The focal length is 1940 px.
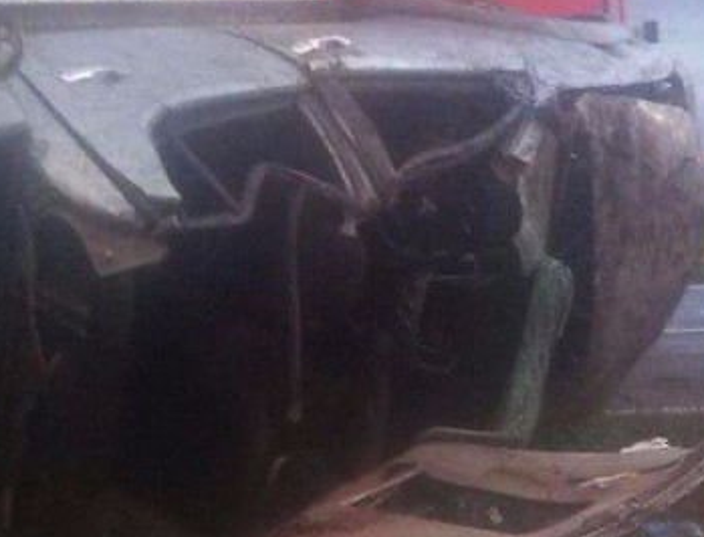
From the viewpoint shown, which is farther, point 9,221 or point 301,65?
point 301,65

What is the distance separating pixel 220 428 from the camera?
13.7 feet

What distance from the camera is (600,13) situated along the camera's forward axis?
6211mm

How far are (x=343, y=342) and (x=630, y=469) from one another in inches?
31.2

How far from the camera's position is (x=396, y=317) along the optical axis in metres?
4.64

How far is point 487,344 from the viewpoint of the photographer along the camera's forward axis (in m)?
4.80

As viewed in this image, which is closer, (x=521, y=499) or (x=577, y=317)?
(x=521, y=499)

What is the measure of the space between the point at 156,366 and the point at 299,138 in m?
0.60

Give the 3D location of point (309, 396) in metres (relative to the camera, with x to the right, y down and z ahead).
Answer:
(-0.10, 0.30, 4.53)

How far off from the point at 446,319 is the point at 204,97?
4.79 feet

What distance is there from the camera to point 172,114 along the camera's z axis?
3.44 meters

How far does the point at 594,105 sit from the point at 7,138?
1956 millimetres

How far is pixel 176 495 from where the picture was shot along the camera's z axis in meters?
4.26

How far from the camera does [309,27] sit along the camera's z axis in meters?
4.42

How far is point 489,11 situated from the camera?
5.08 meters

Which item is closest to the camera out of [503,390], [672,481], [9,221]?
[9,221]

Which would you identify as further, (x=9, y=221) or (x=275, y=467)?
(x=275, y=467)

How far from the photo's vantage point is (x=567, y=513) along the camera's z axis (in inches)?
157

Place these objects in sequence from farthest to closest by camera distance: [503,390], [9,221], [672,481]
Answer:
[503,390]
[672,481]
[9,221]

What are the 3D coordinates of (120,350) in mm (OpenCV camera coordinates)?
(-425, 150, 3605)

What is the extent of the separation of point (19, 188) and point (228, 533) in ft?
4.01

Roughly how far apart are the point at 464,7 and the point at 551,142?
0.57 meters

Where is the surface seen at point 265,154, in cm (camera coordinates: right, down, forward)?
(-18, -24, 409)
